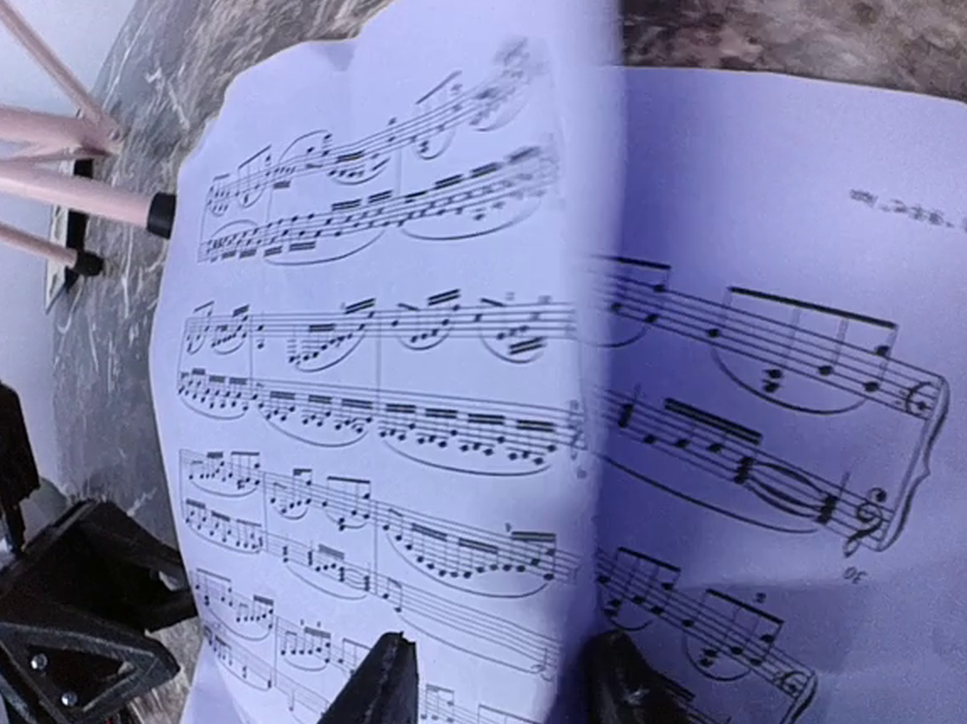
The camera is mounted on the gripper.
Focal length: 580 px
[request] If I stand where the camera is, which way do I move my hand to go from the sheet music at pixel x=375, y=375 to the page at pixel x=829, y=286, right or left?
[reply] right
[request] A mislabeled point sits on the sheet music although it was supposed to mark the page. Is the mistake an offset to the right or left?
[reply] left
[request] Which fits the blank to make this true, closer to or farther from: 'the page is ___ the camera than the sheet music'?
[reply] closer to
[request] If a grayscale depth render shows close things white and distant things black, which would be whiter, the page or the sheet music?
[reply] the page
